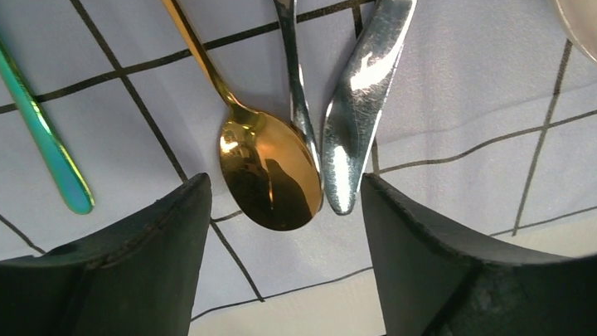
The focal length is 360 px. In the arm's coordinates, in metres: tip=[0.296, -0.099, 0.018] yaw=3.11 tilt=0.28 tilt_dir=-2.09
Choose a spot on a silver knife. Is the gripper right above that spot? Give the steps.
Silver knife: at (363, 79)
Where the gripper would land: (285, 180)
Offset right in the image ~ 0.031 m
Offset up in the image ~ 0.042 m
Image right, in the arm's axes = (cos(yaw), sin(yaw)) = (cos(3.11), sin(3.11)) = (-1.000, 0.032)
Image up, in the arm's axes = (-sin(yaw), cos(yaw)) = (-0.032, -1.000)
Move = offset right * image right + offset up * image up = 0.031 * (-1.000, 0.032) + 0.042 * (-0.032, -1.000) = (-0.032, -0.041) m
New position = tip + move = (0.296, -0.099) + (-0.032, -0.041) = (0.264, -0.140) m
Distance to move = sqrt((-0.032)**2 + (-0.041)**2) = 0.052 m
Lined up (within 0.02 m)? 0.052 >= 0.02, so no
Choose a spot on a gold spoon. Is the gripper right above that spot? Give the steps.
Gold spoon: at (269, 174)
Where the gripper would land: (285, 180)
Offset right in the image ~ -0.006 m
Offset up in the image ~ 0.006 m
Image right, in the arm's axes = (cos(yaw), sin(yaw)) = (cos(3.11), sin(3.11)) = (-1.000, 0.032)
Image up, in the arm's axes = (-sin(yaw), cos(yaw)) = (-0.032, -1.000)
Move = offset right * image right + offset up * image up = -0.006 * (-1.000, 0.032) + 0.006 * (-0.032, -1.000) = (0.006, -0.006) m
New position = tip + move = (0.296, -0.099) + (0.006, -0.006) = (0.302, -0.105) m
Distance to move = sqrt(0.006**2 + (-0.006)**2) = 0.008 m
Lined up (within 0.02 m)? 0.008 < 0.02, so yes
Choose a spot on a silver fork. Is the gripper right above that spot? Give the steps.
Silver fork: at (291, 62)
Where the gripper would land: (285, 180)
Offset right in the image ~ 0.003 m
Offset up in the image ~ 0.050 m
Image right, in the arm's axes = (cos(yaw), sin(yaw)) = (cos(3.11), sin(3.11)) = (-1.000, 0.032)
Image up, in the arm's axes = (-sin(yaw), cos(yaw)) = (-0.032, -1.000)
Move = offset right * image right + offset up * image up = 0.003 * (-1.000, 0.032) + 0.050 * (-0.032, -1.000) = (-0.005, -0.050) m
New position = tip + move = (0.296, -0.099) + (-0.005, -0.050) = (0.291, -0.149) m
Distance to move = sqrt((-0.005)**2 + (-0.050)**2) = 0.050 m
Lined up (within 0.02 m)? 0.050 >= 0.02, so no
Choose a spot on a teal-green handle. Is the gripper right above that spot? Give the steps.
Teal-green handle: at (19, 96)
Where the gripper would land: (285, 180)
Offset right in the image ~ -0.088 m
Offset up in the image ~ 0.044 m
Image right, in the arm's axes = (cos(yaw), sin(yaw)) = (cos(3.11), sin(3.11)) = (-1.000, 0.032)
Image up, in the arm's axes = (-sin(yaw), cos(yaw)) = (-0.032, -1.000)
Move = offset right * image right + offset up * image up = -0.088 * (-1.000, 0.032) + 0.044 * (-0.032, -1.000) = (0.087, -0.047) m
New position = tip + move = (0.296, -0.099) + (0.087, -0.047) = (0.383, -0.146) m
Distance to move = sqrt(0.087**2 + (-0.047)**2) = 0.099 m
Lined up (within 0.02 m)? 0.099 >= 0.02, so no
